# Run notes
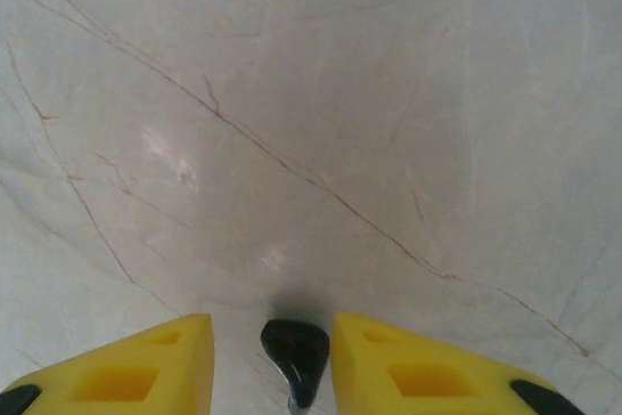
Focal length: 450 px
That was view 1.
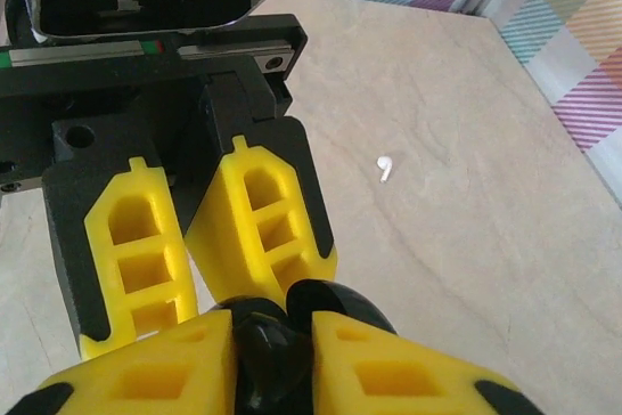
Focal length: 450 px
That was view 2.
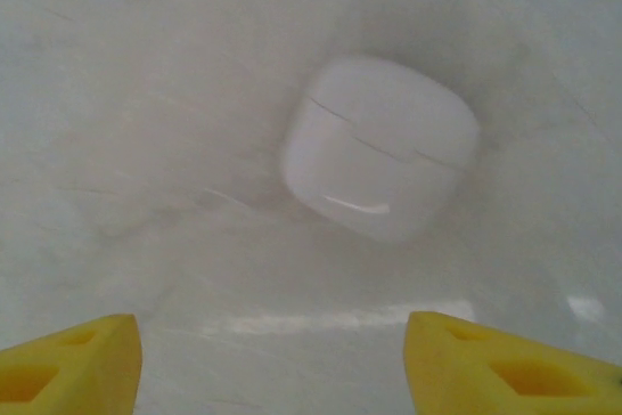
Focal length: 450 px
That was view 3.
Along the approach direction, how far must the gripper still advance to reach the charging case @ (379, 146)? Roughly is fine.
4 cm in the pointing direction.
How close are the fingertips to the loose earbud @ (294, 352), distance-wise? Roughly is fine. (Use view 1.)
Around 1 cm, I'd say.
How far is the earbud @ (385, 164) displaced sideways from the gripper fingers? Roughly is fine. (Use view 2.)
Close to 13 cm to the right.
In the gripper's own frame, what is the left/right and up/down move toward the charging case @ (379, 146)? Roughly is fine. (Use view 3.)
3 cm to the right and 3 cm up.
